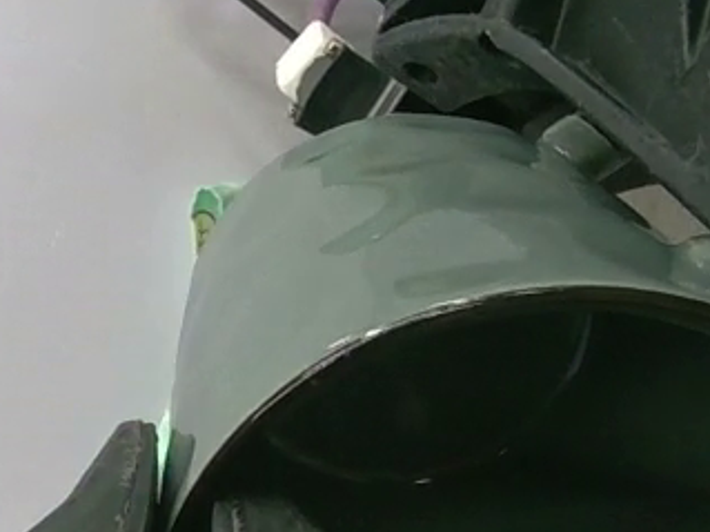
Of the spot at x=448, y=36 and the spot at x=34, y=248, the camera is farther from the spot at x=34, y=248.
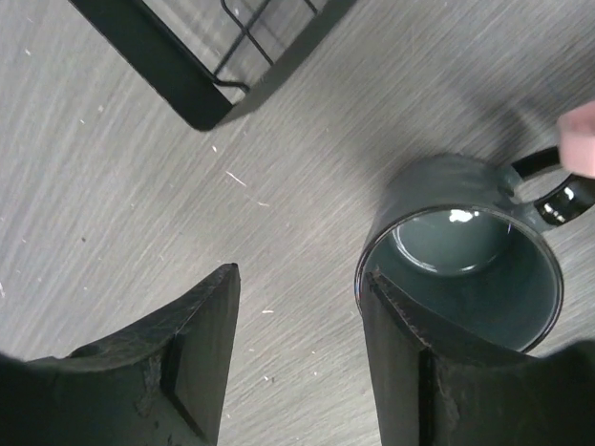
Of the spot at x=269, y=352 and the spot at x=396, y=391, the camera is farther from the spot at x=269, y=352.
